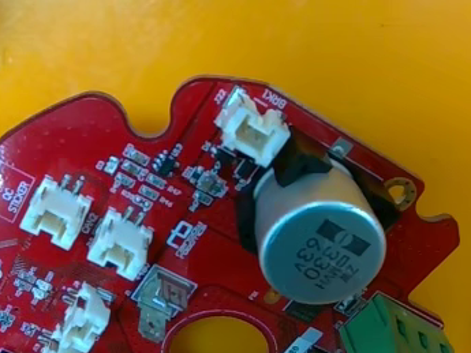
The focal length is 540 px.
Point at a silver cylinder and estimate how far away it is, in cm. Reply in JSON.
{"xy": [322, 237], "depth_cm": 7.4}
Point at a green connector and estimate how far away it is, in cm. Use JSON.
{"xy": [392, 349], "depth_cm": 8.7}
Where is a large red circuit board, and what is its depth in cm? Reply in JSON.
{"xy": [97, 139], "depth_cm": 8.4}
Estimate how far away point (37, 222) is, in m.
0.086
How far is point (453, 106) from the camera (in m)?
0.095
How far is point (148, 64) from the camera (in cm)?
9.4
